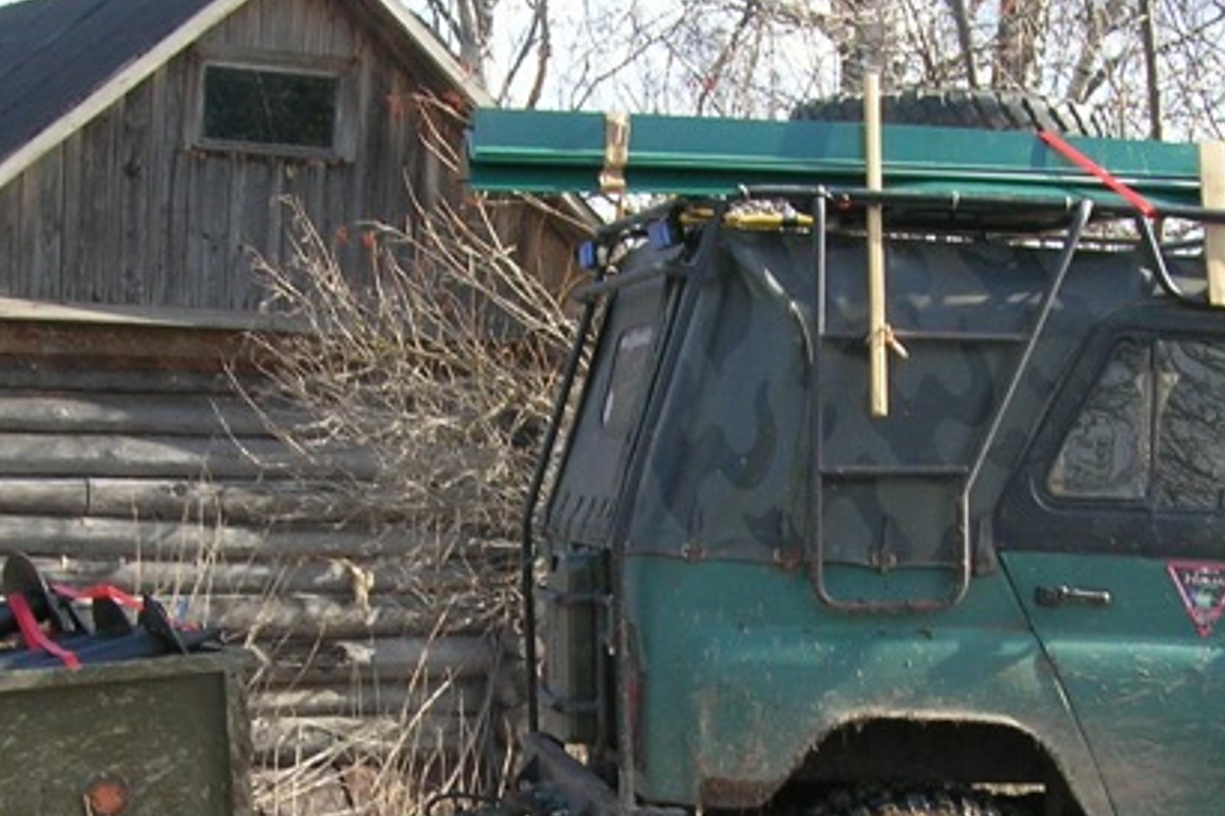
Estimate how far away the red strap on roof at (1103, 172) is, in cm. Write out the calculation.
Edge pixels: (1041, 127), (1158, 221)
Actual size ≈ 37.7 cm
Size in the image = sqrt((1158 - 1041)^2 + (221 - 127)^2) = 150 px
Focal length ≈ 2530 px
Distance = focal length * actual size / size in the image = 2530 * 37.7 / 150 = 635.9 cm
